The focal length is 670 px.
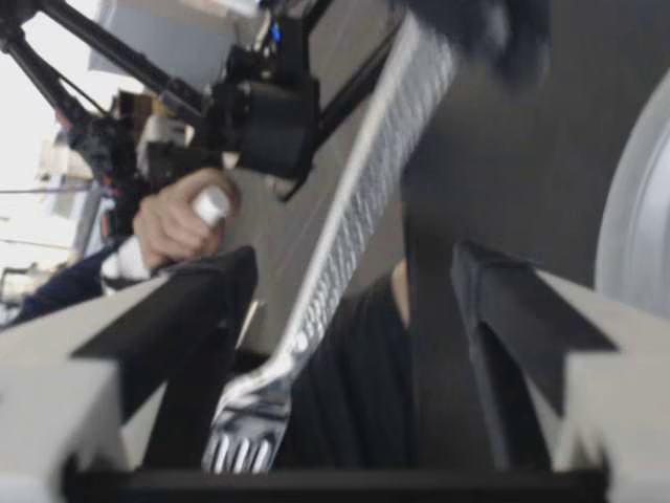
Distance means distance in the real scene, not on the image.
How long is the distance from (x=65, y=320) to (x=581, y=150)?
38.1 cm

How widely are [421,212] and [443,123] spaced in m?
0.076

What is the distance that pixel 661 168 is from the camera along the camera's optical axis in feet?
1.154

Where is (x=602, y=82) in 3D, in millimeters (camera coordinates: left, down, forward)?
(-162, -107, 398)

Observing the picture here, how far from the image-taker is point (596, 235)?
38.8 centimetres

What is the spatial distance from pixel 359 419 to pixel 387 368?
66mm

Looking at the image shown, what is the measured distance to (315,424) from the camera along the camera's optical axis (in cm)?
69.9

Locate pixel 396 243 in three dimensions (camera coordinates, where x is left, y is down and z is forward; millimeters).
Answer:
(-179, -49, 1847)

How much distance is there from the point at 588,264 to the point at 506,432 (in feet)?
1.032

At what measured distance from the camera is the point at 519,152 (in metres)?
0.457

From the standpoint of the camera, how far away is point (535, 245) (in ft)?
1.424

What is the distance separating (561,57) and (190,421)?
401 mm

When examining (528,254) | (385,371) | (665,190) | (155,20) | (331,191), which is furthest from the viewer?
(155,20)

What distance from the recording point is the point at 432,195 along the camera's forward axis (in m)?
0.553

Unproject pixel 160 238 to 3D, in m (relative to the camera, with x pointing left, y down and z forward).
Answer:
(0.174, -0.023, 0.678)

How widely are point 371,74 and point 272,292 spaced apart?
7.190ft

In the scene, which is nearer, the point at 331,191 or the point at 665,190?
the point at 665,190

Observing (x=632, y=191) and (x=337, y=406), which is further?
(x=337, y=406)

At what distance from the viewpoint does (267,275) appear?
2875 mm

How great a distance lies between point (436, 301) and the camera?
53.0cm

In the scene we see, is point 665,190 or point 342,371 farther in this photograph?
point 342,371

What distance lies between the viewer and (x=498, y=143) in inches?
18.89

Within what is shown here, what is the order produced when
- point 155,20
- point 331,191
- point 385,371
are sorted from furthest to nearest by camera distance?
point 155,20 > point 331,191 > point 385,371
